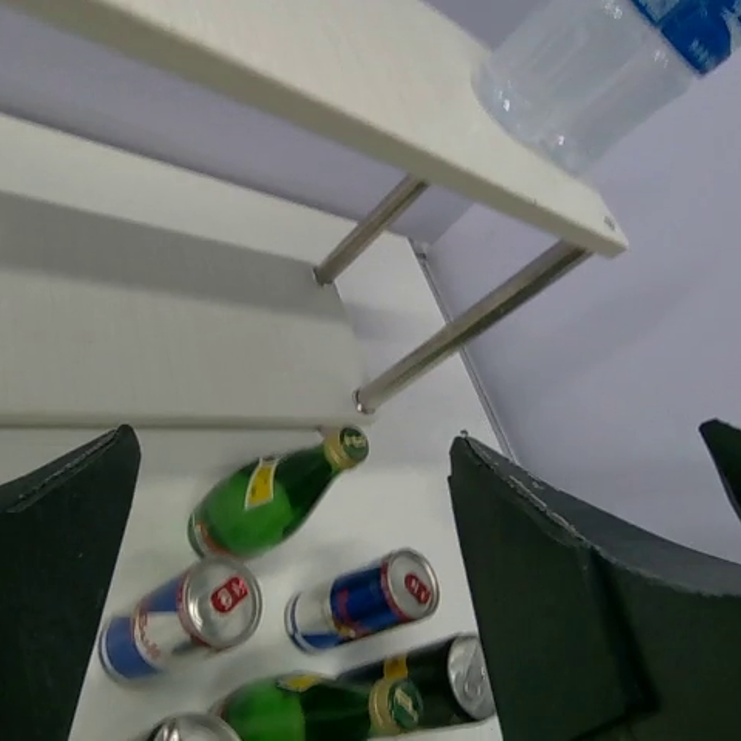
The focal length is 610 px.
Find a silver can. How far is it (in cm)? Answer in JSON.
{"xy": [206, 610], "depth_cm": 33.7}
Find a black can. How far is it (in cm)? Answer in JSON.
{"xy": [446, 670], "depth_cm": 40.4}
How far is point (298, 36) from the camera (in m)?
0.264
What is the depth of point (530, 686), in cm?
9.4
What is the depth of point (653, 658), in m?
0.060
